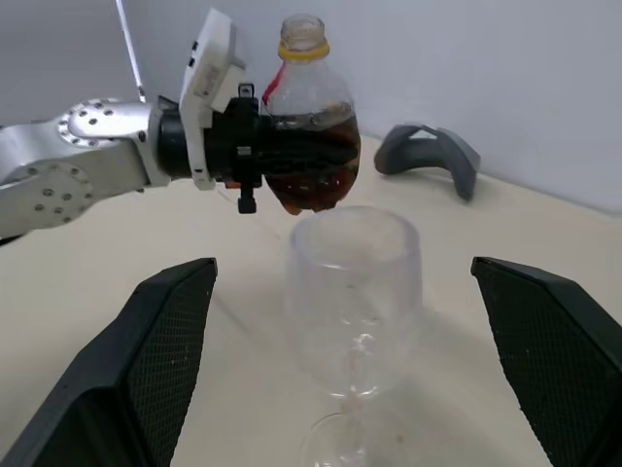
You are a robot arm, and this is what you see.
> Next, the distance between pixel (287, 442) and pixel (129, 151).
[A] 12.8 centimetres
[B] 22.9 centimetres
[B]
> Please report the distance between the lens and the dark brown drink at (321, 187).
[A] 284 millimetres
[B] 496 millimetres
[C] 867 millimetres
[A]
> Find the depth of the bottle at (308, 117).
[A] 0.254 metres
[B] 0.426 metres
[A]
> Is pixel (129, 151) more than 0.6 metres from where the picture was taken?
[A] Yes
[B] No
[B]
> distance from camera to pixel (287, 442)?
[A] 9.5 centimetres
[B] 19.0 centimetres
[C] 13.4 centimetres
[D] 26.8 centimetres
[D]
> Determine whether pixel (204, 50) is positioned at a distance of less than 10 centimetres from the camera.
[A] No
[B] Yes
[A]
